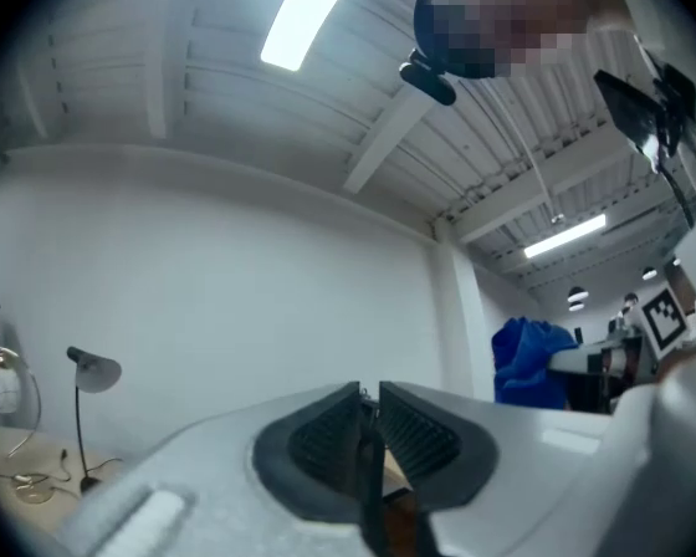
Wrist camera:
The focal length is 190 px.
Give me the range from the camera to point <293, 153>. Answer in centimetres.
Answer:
About 144.7 centimetres
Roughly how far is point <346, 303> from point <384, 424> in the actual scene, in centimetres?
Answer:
About 115.2 centimetres
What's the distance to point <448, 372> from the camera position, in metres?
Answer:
About 1.449 metres
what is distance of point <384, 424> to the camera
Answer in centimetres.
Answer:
About 9.3 centimetres
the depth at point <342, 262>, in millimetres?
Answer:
About 1346 millimetres
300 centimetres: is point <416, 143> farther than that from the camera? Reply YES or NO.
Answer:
NO
